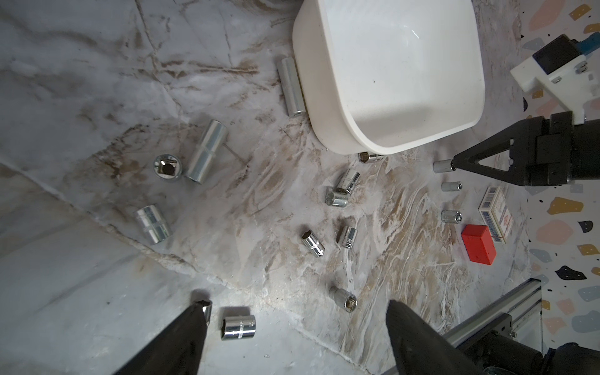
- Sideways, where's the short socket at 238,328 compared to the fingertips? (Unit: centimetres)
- 4.7 cm left, roughly.
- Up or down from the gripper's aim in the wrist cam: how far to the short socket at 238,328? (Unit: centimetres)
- Moving 7.8 cm down aligns it.
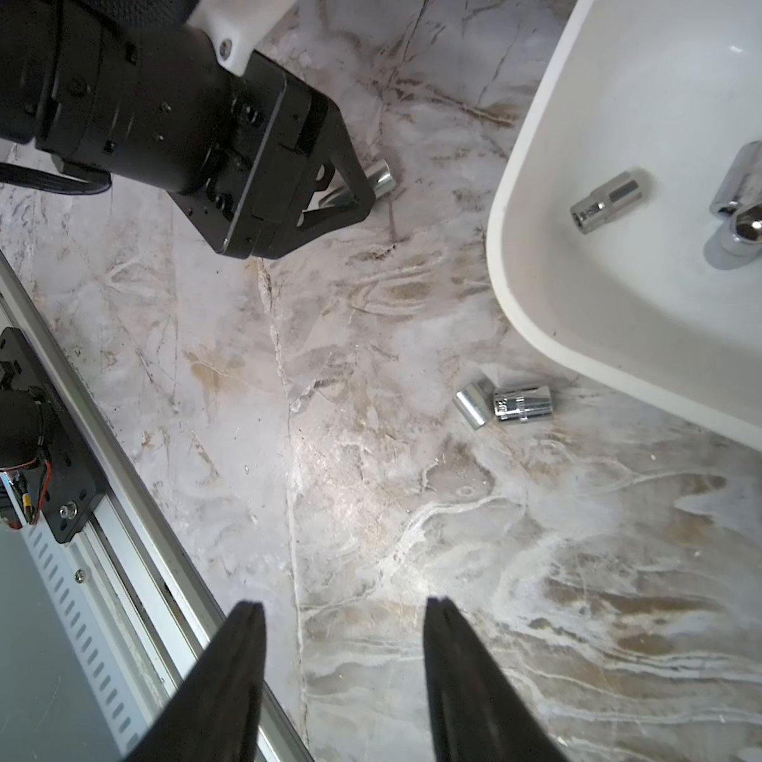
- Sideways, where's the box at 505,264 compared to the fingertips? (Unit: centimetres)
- 5.9 cm right, roughly.
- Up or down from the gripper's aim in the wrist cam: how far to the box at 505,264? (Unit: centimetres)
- Moving 5.2 cm up aligns it.
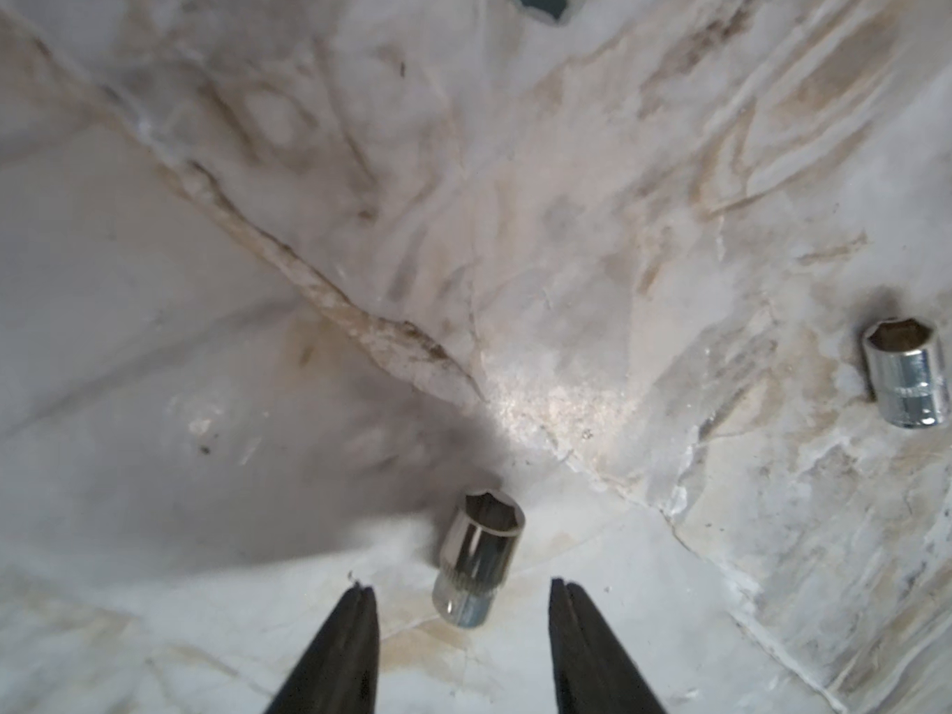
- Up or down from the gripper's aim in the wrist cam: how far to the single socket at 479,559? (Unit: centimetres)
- Moving 0.6 cm up aligns it.
